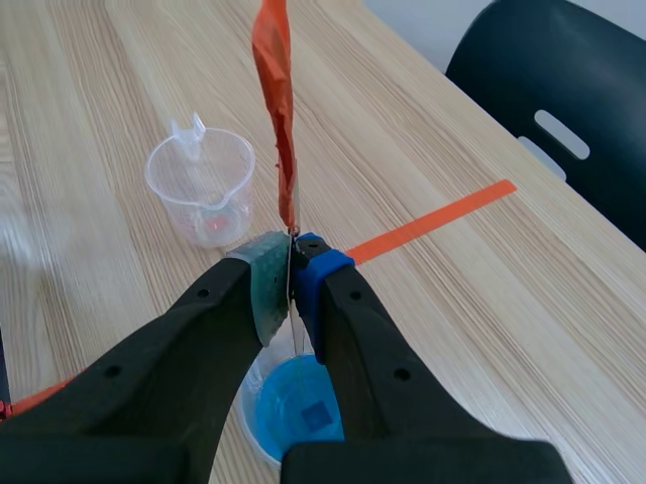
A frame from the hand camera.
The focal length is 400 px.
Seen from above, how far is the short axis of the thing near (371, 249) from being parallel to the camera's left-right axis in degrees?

Roughly 57 degrees.

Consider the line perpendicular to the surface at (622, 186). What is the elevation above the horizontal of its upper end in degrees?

Roughly 9 degrees.

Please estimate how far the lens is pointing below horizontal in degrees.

Roughly 58 degrees.

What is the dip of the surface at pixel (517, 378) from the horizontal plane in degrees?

Roughly 0 degrees.

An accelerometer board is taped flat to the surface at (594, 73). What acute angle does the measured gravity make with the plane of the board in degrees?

Roughly 32 degrees.

